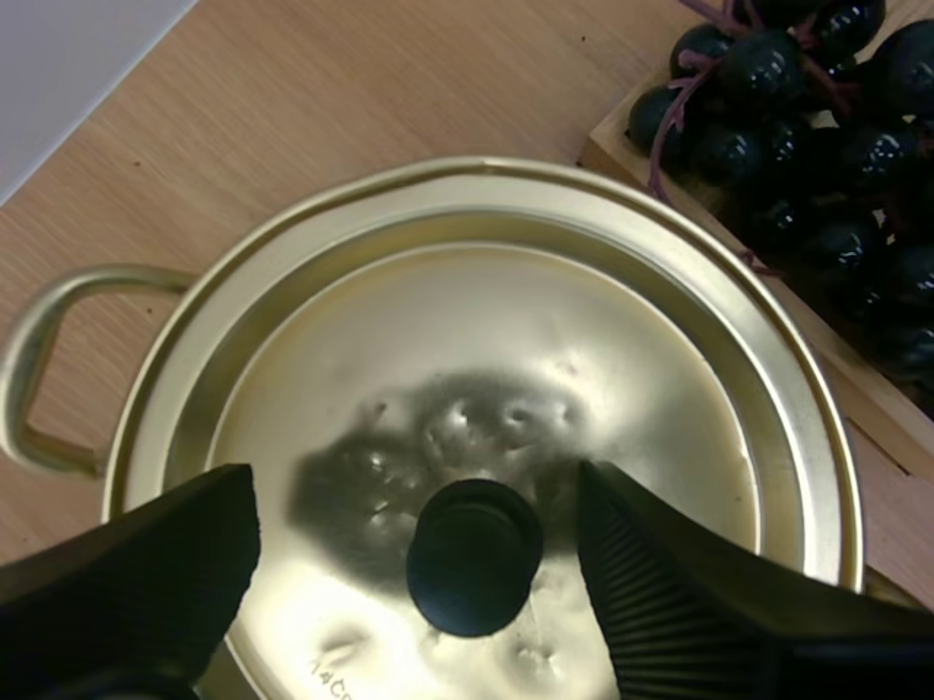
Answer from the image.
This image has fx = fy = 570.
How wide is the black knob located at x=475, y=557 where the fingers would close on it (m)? 0.023
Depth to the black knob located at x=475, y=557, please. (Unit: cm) 10.2
